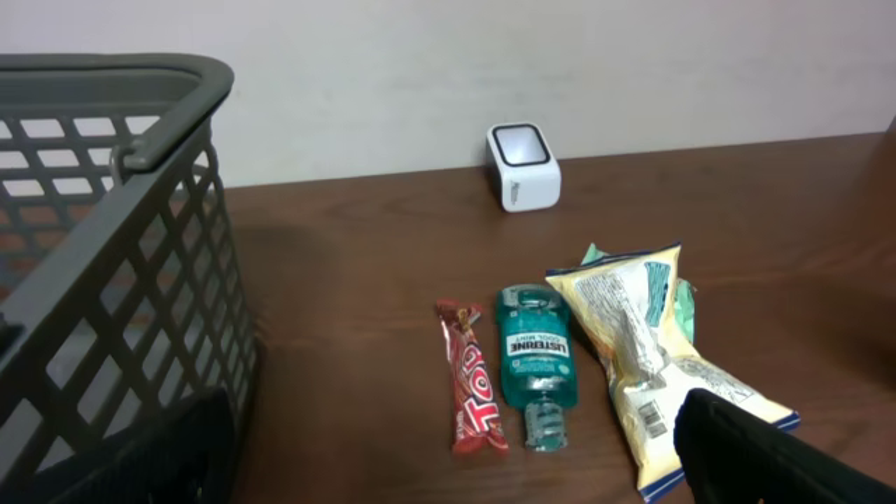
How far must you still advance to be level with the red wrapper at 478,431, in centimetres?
19.8
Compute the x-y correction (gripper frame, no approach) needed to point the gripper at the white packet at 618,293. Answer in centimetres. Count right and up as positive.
(14.5, -13.3)
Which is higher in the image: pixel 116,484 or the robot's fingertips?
The robot's fingertips
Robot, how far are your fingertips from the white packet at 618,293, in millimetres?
332
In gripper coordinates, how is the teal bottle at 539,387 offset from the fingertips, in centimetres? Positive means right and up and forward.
(7.6, -20.5, 23.1)
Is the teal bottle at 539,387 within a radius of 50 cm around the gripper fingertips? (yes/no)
Yes
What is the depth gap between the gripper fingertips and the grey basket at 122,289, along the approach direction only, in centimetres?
10.9
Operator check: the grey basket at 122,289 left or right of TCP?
left
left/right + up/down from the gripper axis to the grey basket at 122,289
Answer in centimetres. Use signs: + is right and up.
(-15.2, -3.5)
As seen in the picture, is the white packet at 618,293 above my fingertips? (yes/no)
Yes
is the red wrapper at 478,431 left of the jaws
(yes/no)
No
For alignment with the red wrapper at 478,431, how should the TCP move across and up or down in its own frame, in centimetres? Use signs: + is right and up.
(2.2, -22.3)
